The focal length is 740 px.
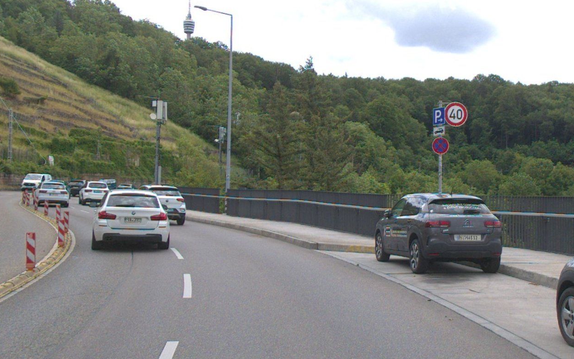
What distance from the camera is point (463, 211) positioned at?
13.8 m

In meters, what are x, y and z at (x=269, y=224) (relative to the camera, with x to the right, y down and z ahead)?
(-0.68, 1.66, 28.79)

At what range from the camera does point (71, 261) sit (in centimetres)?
1595

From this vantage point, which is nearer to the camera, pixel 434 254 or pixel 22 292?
pixel 22 292

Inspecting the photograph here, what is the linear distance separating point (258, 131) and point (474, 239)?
38782mm

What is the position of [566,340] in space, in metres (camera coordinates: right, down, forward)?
(2.90, 1.60, 7.50)

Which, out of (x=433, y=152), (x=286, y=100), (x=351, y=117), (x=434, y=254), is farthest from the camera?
(x=286, y=100)

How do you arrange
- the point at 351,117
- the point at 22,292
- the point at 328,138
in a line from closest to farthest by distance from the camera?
the point at 22,292 → the point at 328,138 → the point at 351,117

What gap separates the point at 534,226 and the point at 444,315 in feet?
33.9

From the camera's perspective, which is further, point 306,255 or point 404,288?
point 306,255

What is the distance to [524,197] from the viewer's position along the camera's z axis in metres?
18.9

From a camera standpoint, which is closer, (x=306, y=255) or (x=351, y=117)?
(x=306, y=255)

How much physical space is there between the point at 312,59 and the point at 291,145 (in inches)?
351

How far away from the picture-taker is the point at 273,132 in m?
50.8

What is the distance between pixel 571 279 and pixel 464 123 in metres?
13.7

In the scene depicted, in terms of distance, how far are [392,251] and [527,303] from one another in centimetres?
637

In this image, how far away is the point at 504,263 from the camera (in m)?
14.3

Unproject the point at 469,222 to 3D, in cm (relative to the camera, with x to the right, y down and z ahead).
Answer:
(341, 77, 1369)

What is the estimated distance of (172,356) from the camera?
6.92 m

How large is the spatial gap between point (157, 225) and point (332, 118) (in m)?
24.2

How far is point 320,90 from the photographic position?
46.5 m

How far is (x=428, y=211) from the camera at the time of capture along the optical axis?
14.0m

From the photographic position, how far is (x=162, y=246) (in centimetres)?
1865
